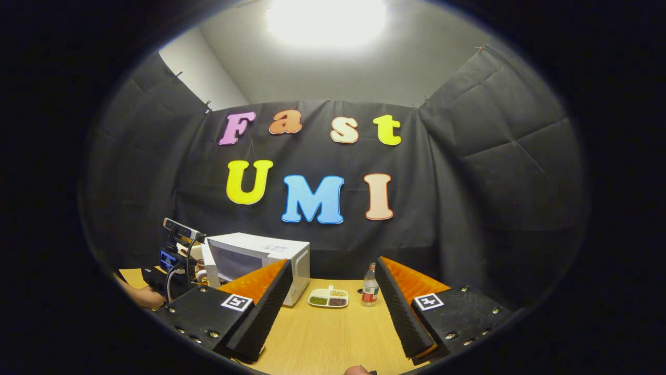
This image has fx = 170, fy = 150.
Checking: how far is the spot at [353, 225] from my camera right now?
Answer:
~0.911 m
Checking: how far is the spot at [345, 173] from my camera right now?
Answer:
~0.987 m
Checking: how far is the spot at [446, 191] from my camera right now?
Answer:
~0.760 m
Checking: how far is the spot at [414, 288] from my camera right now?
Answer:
~0.087 m
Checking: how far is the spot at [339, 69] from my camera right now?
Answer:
~1.800 m
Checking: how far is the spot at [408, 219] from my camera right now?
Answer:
~0.884 m
